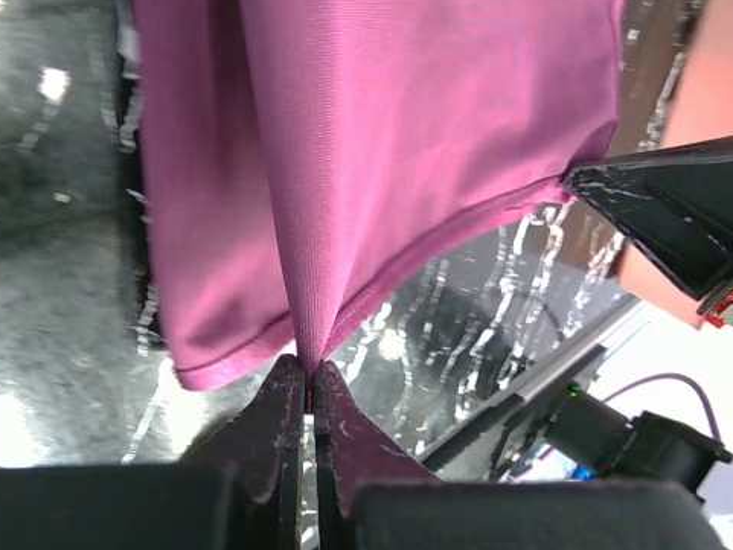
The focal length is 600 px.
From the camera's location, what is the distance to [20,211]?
5.05 inches

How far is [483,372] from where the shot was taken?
0.417 m

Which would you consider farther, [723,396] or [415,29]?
[723,396]

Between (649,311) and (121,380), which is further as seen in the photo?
(649,311)

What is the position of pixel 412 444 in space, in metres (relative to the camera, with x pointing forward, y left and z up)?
(0.380, -0.029, -0.108)

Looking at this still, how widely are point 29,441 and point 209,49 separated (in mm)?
117

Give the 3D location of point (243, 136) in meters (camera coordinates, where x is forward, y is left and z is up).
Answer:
(0.161, 0.034, 0.038)

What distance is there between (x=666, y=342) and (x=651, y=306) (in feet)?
0.250

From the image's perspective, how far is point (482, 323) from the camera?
14.61 inches

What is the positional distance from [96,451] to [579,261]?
38.0 cm

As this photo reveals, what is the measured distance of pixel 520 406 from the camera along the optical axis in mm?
513

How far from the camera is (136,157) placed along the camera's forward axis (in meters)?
0.144

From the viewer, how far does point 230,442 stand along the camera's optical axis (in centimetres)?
8.7

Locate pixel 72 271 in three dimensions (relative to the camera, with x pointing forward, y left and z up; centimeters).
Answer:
(14.5, 7.4, 0.1)

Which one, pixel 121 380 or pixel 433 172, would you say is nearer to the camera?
pixel 121 380

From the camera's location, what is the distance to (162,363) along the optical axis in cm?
18.3

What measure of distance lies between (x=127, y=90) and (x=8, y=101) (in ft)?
0.087

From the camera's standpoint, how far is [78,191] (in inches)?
5.38

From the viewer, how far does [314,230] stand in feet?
0.433

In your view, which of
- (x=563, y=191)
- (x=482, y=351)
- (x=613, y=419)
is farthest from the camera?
(x=613, y=419)

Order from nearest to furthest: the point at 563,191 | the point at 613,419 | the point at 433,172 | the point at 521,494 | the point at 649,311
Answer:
the point at 521,494 → the point at 433,172 → the point at 563,191 → the point at 613,419 → the point at 649,311

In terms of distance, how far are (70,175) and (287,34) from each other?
0.060 metres

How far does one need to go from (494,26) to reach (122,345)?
17.4cm
